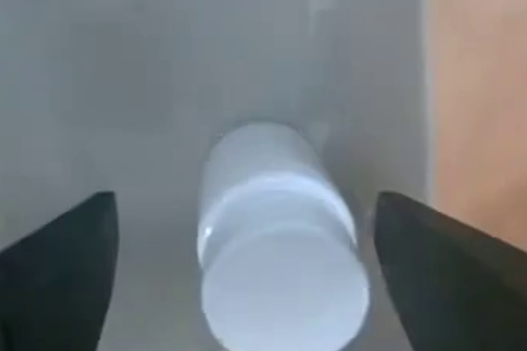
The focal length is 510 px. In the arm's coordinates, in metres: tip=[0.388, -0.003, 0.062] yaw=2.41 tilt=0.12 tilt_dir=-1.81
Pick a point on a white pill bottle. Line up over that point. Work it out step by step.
White pill bottle: at (280, 250)
Spot straight below the gripper: (246, 208)
Error right in the picture ≈ 0.007 m
Error up in the picture ≈ -0.007 m
Picture right, in the arm's axes = (cos(yaw), sin(yaw)) = (cos(2.41), sin(2.41)) = (-0.744, 0.668)
Picture up, in the arm's axes = (-sin(yaw), cos(yaw)) = (-0.668, -0.744)
Move = error right × picture right + error up × picture up = 0.007 × (-0.744, 0.668) + (-0.007) × (-0.668, -0.744) = (-0.001, 0.010) m
Goal = tip + move = (0.388, -0.003) + (-0.001, 0.010) = (0.387, 0.007) m
Length of the move = √((-0.001)² + 0.010²) = 0.010 m
Already lined up (within 0.02 m)? 0.010 < 0.02, so yes
